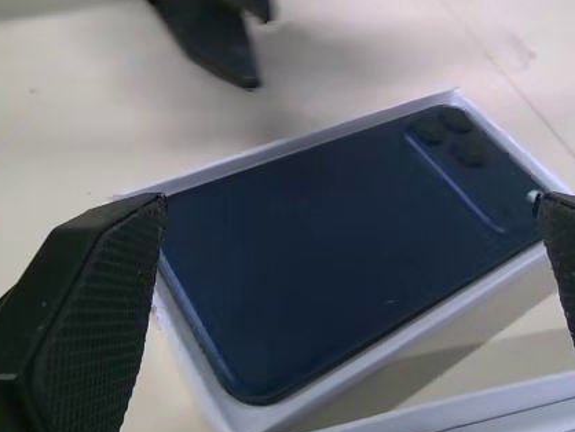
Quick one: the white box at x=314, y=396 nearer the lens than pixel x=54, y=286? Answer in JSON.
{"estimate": false}
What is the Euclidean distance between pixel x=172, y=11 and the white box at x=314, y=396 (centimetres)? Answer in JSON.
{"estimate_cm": 14.4}
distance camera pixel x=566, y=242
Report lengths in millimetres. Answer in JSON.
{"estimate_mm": 92}
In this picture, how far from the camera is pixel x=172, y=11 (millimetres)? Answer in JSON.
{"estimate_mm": 199}
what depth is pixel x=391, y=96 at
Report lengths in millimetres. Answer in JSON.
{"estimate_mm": 292}
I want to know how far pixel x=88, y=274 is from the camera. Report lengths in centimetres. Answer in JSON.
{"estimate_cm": 7.0}
